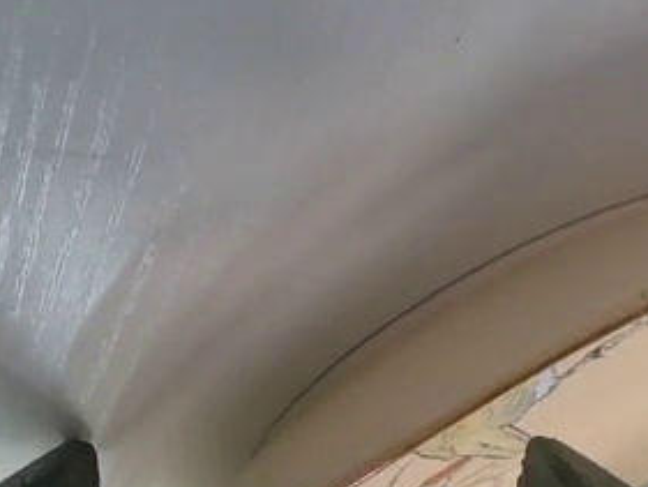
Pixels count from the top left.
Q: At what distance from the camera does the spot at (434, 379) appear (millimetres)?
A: 126 mm
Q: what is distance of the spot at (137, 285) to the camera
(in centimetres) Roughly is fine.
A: 11 cm
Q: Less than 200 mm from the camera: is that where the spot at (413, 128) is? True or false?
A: true
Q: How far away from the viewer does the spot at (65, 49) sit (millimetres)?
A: 78 mm
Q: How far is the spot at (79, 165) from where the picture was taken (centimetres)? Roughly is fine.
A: 9 cm
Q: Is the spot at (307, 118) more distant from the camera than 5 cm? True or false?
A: true
